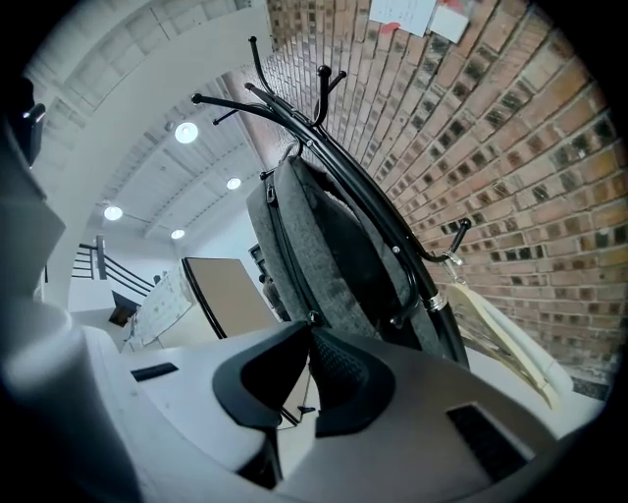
Does the zipper track at (283,251) fall at a range of less than 0.06 meters from the camera?
no
Does the black coat rack at (422,288) sit beyond the 0.4 meters mark from the camera?
no
checking depth order, the spot at (244,257) or the spot at (435,250) nearer the camera?
the spot at (435,250)
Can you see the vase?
no
What's the camera's distance to the spot at (218,131)? Roughly is fine.
2.9 meters
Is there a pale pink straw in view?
no
